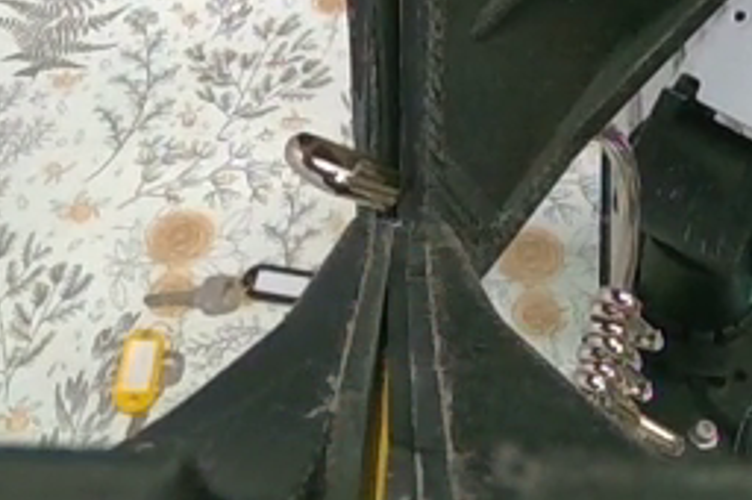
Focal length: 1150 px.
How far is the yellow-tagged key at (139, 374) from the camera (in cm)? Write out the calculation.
Actual size ≈ 4.7 cm
Opposite edges: (132, 415), (149, 329)
Apparent size = √((149 − 132)² + (415 − 329)²) = 88 px
Distance = focal length × actual size ÷ apparent size = 1150 × 4.7 ÷ 88 = 61.4 cm
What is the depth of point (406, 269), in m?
0.121
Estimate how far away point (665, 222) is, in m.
0.523
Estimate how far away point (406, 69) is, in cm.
16.2
